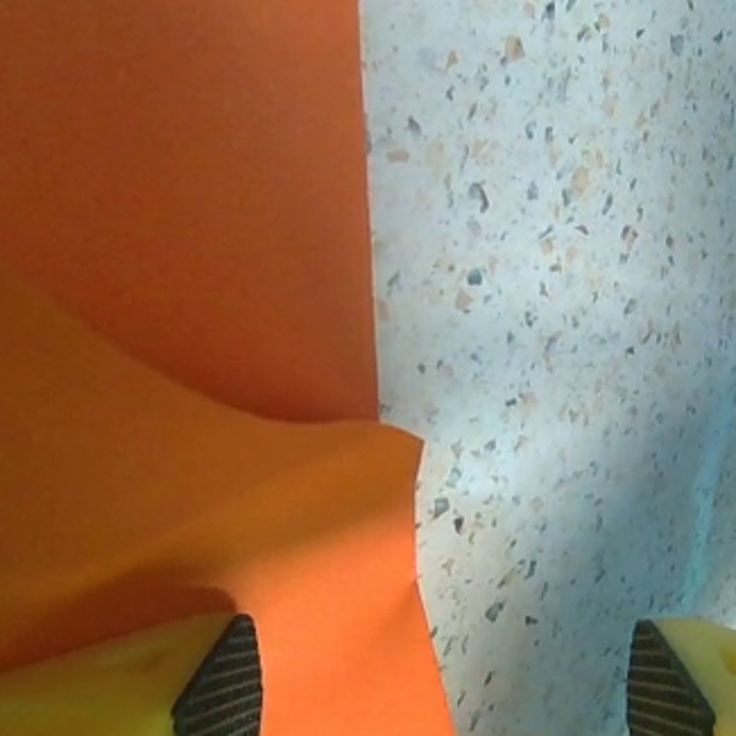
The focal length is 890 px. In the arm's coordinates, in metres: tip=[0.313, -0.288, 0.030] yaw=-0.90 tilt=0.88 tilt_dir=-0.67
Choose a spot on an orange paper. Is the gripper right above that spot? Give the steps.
Orange paper: pixel (46, 245)
Going straight down, the gripper lands at: (333, 598)
Gap right in the image ≈ -0.027 m
Gap up in the image ≈ 0.046 m
Image right, in the arm's axes = (cos(yaw), sin(yaw)) = (cos(-0.90), sin(-0.90)) = (0.622, -0.783)
Image up, in the arm's axes = (-sin(yaw), cos(yaw)) = (0.783, 0.622)
Move = gap right × image right + gap up × image up = -0.027 × (0.622, -0.783) + 0.046 × (0.783, 0.622) = (0.019, 0.050) m
New position = tip + move = (0.313, -0.288) + (0.019, 0.050) = (0.332, -0.238) m
Length of the move = √(0.019² + 0.050²) = 0.053 m
Lined up (within 0.02 m)? 0.053 ≥ 0.02, so no
